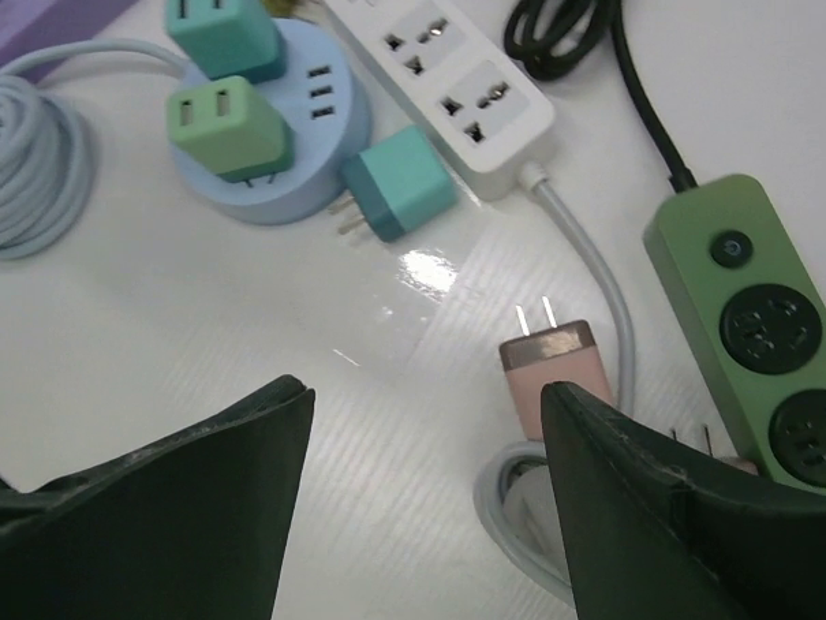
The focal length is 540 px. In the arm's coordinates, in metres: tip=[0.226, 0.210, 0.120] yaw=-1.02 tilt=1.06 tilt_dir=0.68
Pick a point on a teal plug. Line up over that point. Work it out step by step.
Teal plug: at (399, 183)
Going straight down, the gripper lands at: (479, 403)
Offset right in the picture: about -0.034 m
Offset up in the picture: about 0.104 m
Picture right, in the arm's axes = (cos(yaw), sin(yaw)) = (cos(-1.02), sin(-1.02)) = (0.523, -0.852)
Picture up, in the arm's axes = (-sin(yaw), cos(yaw)) = (0.852, 0.523)
Move = offset right * picture right + offset up * picture up = -0.034 * (0.523, -0.852) + 0.104 * (0.852, 0.523) = (0.071, 0.083) m
Target = tip + move = (0.226, 0.210) + (0.071, 0.083) = (0.297, 0.293) m
Distance to move = sqrt(0.071^2 + 0.083^2) = 0.109 m
Already lined up (within 0.02 m)? 0.109 >= 0.02, so no
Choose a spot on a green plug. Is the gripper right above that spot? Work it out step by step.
Green plug: at (223, 122)
Going straight down, the gripper lands at: (479, 403)
Offset right in the picture: about -0.098 m
Offset up in the picture: about 0.116 m
Picture right, in the arm's axes = (cos(yaw), sin(yaw)) = (cos(-1.02), sin(-1.02)) = (0.523, -0.852)
Picture up, in the arm's axes = (-sin(yaw), cos(yaw)) = (0.852, 0.523)
Move = offset right * picture right + offset up * picture up = -0.098 * (0.523, -0.852) + 0.116 * (0.852, 0.523) = (0.048, 0.144) m
Target = tip + move = (0.226, 0.210) + (0.048, 0.144) = (0.274, 0.354) m
Distance to move = sqrt(0.048^2 + 0.144^2) = 0.152 m
Lined up (within 0.02 m)? 0.152 >= 0.02, so no
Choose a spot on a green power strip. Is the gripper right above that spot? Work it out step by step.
Green power strip: at (793, 399)
Going straight down, the gripper lands at: (479, 403)
Offset right in the picture: about 0.125 m
Offset up in the picture: about -0.001 m
Picture right, in the arm's axes = (cos(yaw), sin(yaw)) = (cos(-1.02), sin(-1.02)) = (0.523, -0.852)
Picture up, in the arm's axes = (-sin(yaw), cos(yaw)) = (0.852, 0.523)
Move = offset right * picture right + offset up * picture up = 0.125 * (0.523, -0.852) + (-0.001) * (0.852, 0.523) = (0.065, -0.107) m
Target = tip + move = (0.226, 0.210) + (0.065, -0.107) = (0.291, 0.103) m
Distance to move = sqrt(0.065^2 + (-0.107)^2) = 0.125 m
Lined up (within 0.02 m)? 0.125 >= 0.02, so no
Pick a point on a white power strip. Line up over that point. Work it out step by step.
White power strip: at (486, 116)
Going straight down, the gripper lands at: (479, 403)
Offset right in the picture: about 0.009 m
Offset up in the picture: about 0.132 m
Picture right, in the arm's axes = (cos(yaw), sin(yaw)) = (cos(-1.02), sin(-1.02)) = (0.523, -0.852)
Picture up, in the arm's axes = (-sin(yaw), cos(yaw)) = (0.852, 0.523)
Move = offset right * picture right + offset up * picture up = 0.009 * (0.523, -0.852) + 0.132 * (0.852, 0.523) = (0.117, 0.061) m
Target = tip + move = (0.226, 0.210) + (0.117, 0.061) = (0.343, 0.271) m
Distance to move = sqrt(0.117^2 + 0.061^2) = 0.132 m
Already lined up (within 0.02 m)? 0.132 >= 0.02, so no
